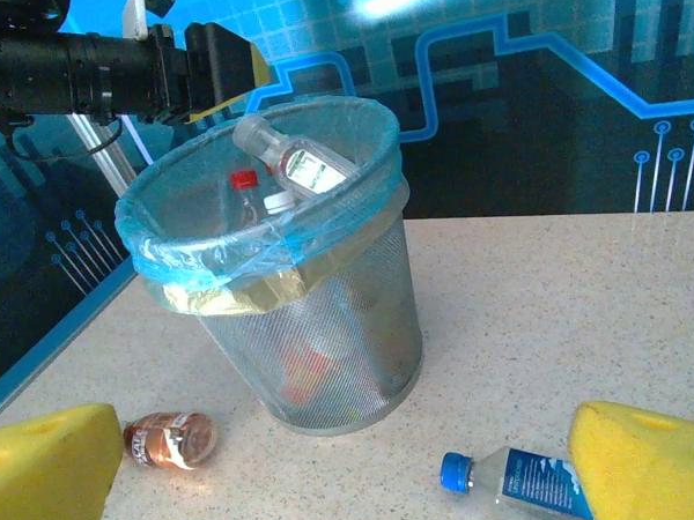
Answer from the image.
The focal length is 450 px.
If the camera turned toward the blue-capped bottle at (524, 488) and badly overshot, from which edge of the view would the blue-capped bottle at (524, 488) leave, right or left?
left
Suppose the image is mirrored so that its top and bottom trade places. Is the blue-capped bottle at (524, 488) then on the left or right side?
right
